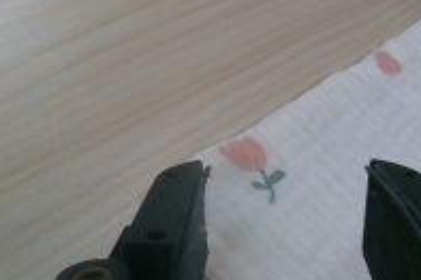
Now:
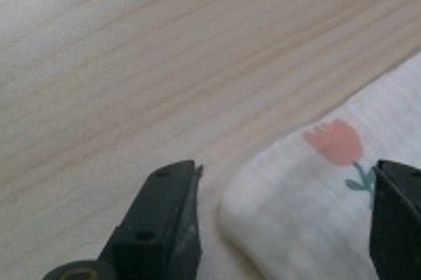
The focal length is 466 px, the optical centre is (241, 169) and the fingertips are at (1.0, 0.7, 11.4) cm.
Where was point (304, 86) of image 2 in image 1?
[222, 111]
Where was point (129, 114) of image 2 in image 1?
[85, 135]
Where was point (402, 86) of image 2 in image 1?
[301, 111]
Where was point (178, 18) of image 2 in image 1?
[126, 60]
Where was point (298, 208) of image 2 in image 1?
[213, 202]
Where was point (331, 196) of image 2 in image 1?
[239, 193]
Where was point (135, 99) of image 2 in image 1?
[90, 123]
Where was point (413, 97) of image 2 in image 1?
[309, 119]
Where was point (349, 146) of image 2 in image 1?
[255, 156]
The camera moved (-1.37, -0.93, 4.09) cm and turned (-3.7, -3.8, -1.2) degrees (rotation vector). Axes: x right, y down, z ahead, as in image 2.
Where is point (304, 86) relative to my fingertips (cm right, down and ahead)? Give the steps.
In image 1: (222, 111)
Lens distortion: small
Without the rotation = (222, 111) rotated by (3.7, 3.8, 1.2) degrees = (254, 80)
Parallax in x = 254 − 304 = -50 px
Pixels from centre = 254 − 241 = 13 px
Depth = (focal length × move right − pixels from centre × move ahead) / parallax = (466 × (-1.37) − 13 × 4.09) / (-50) = (-638.42 − 53.17) / (-50) = -691.59 / (-50) = 13.8 cm
Right of the camera = (x − centre x) × depth / focal length = (304 − 241) × 13.8 / 466 = 1.9 cm
Down from the camera = (y − centre y) × depth / focal length = (86 − 169) × 13.8 / 466 = -2.5 cm
Offset = (right, down, depth) − fingertips = (1.9, -2.5, 13.8) − (1.0, 0.7, 11.4) = (0.9, -3.2, 2.4) cm
Between the fingers? no
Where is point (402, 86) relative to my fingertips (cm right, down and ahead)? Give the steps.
In image 1: (301, 111)
Lens distortion: small
Without the rotation = (301, 111) rotated by (3.7, 3.8, 1.2) degrees = (335, 81)
Parallax in x = 335 − 402 = -67 px
Pixels from centre = 335 − 241 = 94 px
Depth = (focal length × move right − pixels from centre × move ahead) / parallax = (466 × (-1.37) − 94 × 4.09) / (-67) = (-638.42 − 384.46) / (-67) = -1022.88 / (-67) = 15.3 cm
Right of the camera = (x − centre x) × depth / focal length = (402 − 241) × 15.3 / 466 = 5.3 cm
Down from the camera = (y − centre y) × depth / focal length = (86 − 169) × 15.3 / 466 = -2.7 cm
Offset = (right, down, depth) − fingertips = (5.3, -2.7, 15.3) − (1.0, 0.7, 11.4) = (4.3, -3.4, 3.9) cm
Between the fingers? no
